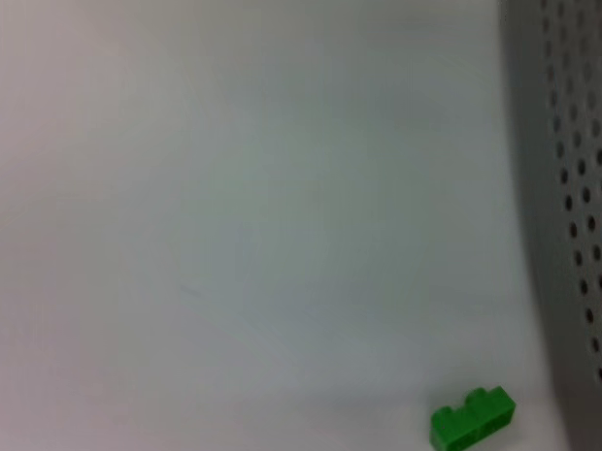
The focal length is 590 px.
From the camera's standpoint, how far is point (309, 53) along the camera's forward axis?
257 millimetres

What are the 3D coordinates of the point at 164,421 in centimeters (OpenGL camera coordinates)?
(-4.9, -7.0, -21.1)

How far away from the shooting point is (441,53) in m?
0.268

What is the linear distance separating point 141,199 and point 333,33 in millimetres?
111

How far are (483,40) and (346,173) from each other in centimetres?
9.6

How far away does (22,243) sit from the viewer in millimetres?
218

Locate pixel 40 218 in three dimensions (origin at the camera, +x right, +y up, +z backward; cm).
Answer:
(-9.6, 0.2, -22.1)

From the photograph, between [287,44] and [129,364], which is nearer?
[129,364]

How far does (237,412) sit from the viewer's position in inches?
8.51

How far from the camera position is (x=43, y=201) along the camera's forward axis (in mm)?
223

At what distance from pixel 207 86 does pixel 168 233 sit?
0.064 metres

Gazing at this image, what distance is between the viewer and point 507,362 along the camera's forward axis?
23.8 centimetres

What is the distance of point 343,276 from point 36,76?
0.472 feet

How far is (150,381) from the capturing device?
0.214 meters

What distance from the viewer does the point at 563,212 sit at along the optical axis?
0.220 m

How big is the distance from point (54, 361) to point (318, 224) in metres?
0.109

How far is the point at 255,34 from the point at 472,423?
7.06 inches

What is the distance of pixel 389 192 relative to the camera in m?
0.247

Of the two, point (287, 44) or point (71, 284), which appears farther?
point (287, 44)

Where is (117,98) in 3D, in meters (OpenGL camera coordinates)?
(-0.073, 0.051, -0.237)
